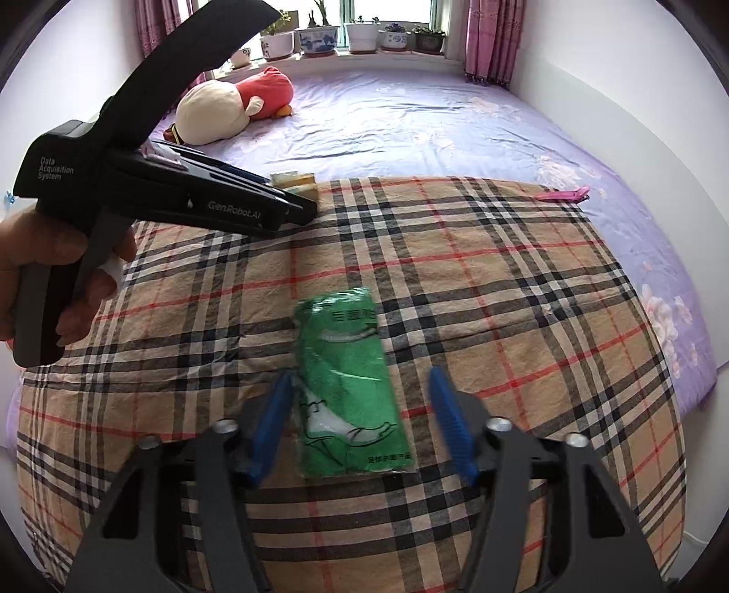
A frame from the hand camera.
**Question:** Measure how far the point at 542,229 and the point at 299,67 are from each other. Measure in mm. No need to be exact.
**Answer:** 1648

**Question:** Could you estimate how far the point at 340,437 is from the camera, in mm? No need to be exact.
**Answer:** 103

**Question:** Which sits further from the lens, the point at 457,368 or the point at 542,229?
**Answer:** point at 542,229

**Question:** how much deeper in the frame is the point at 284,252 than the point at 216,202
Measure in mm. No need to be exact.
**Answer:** 83

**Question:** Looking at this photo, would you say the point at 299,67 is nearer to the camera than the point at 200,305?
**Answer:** no

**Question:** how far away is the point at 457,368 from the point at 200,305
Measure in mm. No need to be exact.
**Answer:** 148

